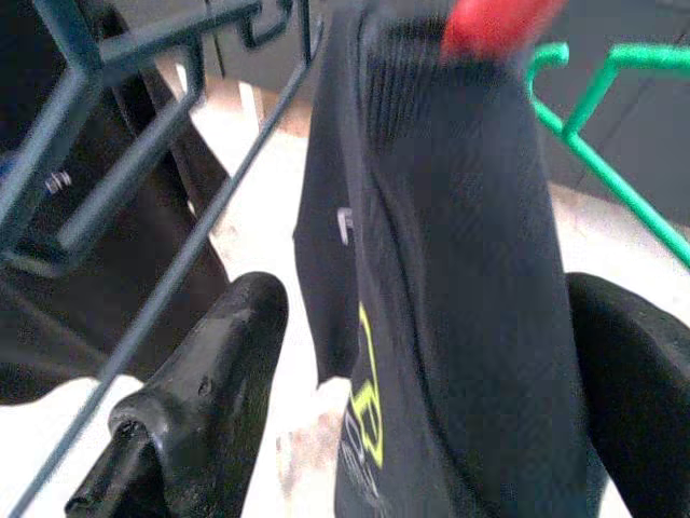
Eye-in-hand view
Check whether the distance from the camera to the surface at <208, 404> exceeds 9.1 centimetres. No.
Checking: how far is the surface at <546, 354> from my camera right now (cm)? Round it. 7 centimetres.
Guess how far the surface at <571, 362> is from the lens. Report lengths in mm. 77 millimetres.
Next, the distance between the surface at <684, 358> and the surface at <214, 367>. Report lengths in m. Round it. 0.07 metres.
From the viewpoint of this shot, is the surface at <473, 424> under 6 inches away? Yes.
